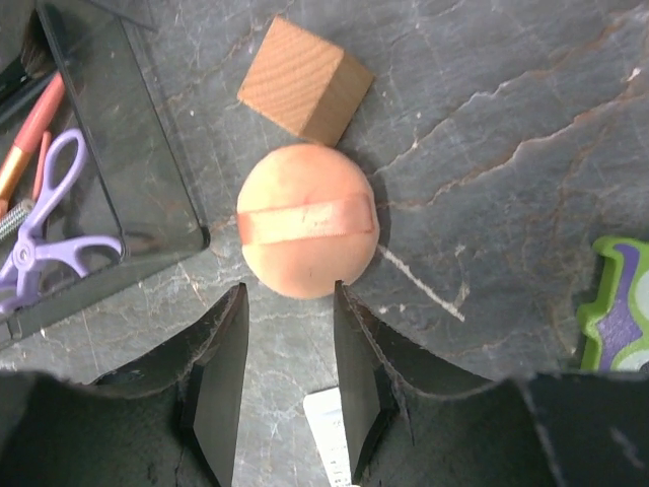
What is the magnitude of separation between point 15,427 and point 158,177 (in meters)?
0.188

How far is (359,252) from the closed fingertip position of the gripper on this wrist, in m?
0.029

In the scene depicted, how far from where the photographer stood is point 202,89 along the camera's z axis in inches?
7.61

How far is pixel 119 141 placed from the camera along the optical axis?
215 mm

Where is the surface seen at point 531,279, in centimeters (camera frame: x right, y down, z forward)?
(6.5, 1.1, 14.3)

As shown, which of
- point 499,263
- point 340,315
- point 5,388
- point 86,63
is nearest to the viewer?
point 5,388

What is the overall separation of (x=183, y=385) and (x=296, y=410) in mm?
122

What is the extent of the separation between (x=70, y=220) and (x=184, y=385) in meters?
0.207

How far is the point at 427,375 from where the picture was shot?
75 millimetres

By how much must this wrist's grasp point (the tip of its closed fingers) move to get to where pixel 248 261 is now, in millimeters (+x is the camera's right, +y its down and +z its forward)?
(-18, -10, 24)

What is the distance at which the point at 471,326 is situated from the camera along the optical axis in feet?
0.495

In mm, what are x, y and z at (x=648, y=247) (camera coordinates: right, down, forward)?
(81, 1, 115)

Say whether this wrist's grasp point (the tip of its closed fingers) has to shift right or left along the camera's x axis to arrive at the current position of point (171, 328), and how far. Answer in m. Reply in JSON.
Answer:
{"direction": "left", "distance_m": 0.062}

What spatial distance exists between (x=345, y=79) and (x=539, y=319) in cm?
9.9

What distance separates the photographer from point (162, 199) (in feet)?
0.661

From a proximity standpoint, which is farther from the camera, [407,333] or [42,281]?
[42,281]

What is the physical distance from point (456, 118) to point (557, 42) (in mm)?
35

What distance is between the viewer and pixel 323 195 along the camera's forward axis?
157 millimetres

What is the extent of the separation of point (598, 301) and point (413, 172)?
6.8 cm

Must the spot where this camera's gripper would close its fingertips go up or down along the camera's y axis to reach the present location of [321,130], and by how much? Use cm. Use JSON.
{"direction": "up", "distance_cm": 5.6}

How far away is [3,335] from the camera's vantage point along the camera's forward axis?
190 mm

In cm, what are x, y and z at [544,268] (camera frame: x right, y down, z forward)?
(6.8, 0.8, 14.1)

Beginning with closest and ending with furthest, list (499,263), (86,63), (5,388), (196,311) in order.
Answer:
(5,388) < (499,263) < (196,311) < (86,63)

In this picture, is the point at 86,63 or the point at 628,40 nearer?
the point at 628,40

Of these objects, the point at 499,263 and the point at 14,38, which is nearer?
the point at 499,263

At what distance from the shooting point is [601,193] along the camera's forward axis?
0.439 ft

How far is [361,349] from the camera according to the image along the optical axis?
91mm
